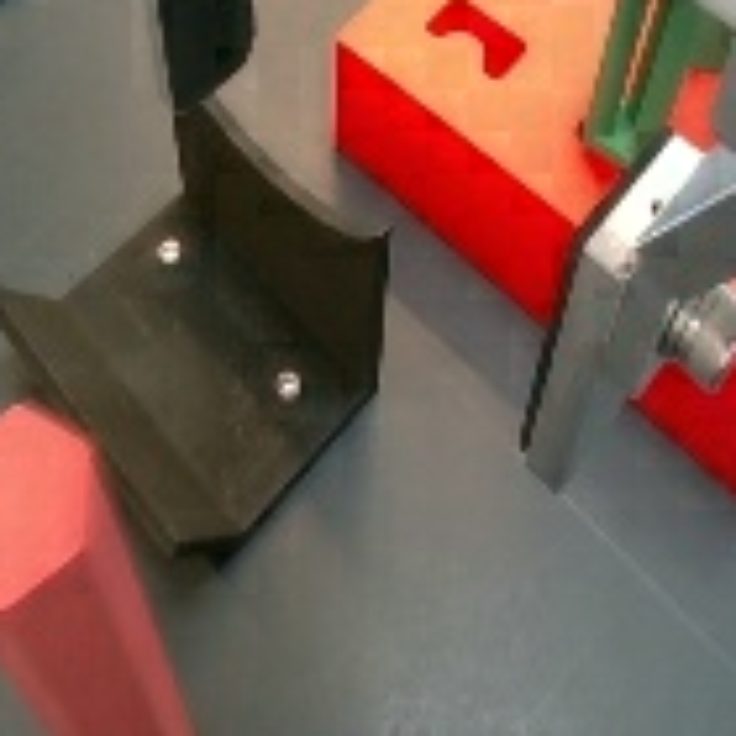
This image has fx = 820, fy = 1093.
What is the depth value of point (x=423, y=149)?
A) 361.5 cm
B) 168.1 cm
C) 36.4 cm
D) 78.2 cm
C) 36.4 cm
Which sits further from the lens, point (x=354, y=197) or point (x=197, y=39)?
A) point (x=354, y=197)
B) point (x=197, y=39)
A) point (x=354, y=197)
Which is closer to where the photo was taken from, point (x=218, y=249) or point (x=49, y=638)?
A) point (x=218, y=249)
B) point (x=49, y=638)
B) point (x=49, y=638)
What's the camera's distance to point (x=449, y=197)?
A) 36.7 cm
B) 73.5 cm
A) 36.7 cm
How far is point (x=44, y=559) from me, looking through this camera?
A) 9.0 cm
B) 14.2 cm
B) 14.2 cm
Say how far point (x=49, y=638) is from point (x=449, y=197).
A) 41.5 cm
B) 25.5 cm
B) 25.5 cm
